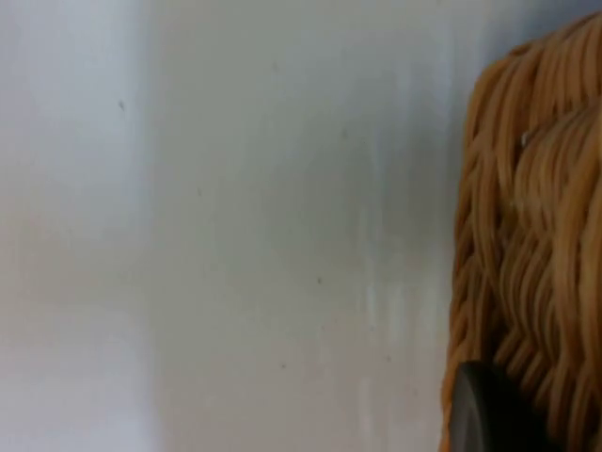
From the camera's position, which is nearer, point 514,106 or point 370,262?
point 514,106

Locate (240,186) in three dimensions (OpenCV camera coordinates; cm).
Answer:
(-1.6, -1.3, 14.7)

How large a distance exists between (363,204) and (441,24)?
0.051m

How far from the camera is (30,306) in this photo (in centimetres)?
13.9

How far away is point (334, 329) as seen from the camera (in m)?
0.166

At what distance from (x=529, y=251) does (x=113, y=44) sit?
99 mm

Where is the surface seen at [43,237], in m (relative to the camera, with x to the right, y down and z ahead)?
(-0.061, 0.000, 0.136)

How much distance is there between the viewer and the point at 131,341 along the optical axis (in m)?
0.149

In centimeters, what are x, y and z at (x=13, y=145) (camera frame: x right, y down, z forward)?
(-6.4, -2.0, 12.9)

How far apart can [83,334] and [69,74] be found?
0.062 metres

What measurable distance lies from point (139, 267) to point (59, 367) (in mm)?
32

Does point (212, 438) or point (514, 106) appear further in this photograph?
point (212, 438)

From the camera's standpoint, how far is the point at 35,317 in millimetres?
140

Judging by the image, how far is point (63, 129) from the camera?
0.131 metres

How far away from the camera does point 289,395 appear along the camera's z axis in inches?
6.58

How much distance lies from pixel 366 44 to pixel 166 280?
3.11 inches

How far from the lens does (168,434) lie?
0.521 feet

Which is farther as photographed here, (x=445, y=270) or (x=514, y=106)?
(x=445, y=270)

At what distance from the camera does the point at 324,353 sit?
0.167 m

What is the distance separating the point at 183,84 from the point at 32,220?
0.155 feet

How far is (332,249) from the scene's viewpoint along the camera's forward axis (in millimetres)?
160
